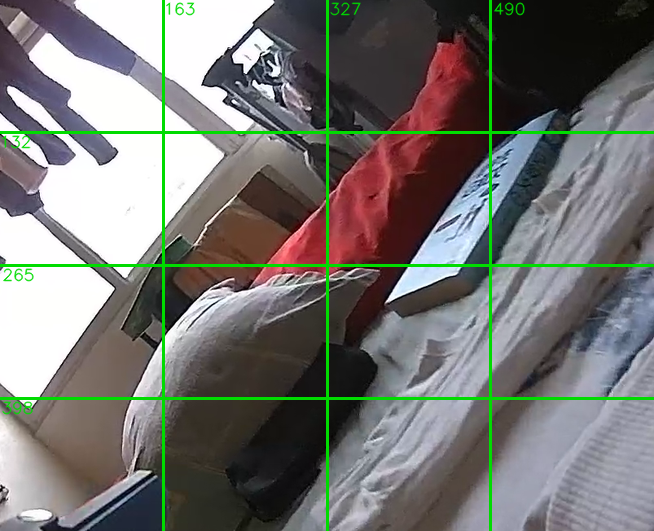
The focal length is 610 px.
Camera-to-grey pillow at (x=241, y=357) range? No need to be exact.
0.8m.
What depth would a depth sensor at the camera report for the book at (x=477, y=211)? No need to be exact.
0.7m.
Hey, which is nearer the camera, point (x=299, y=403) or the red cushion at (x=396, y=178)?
Point (x=299, y=403).
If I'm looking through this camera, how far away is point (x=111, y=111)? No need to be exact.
2.6m.
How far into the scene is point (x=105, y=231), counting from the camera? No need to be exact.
2.6m.
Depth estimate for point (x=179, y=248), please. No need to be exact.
2.0m.
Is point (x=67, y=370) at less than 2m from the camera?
No.
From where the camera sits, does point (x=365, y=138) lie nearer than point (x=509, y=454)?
No.
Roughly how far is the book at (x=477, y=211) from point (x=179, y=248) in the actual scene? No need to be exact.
1.5m.
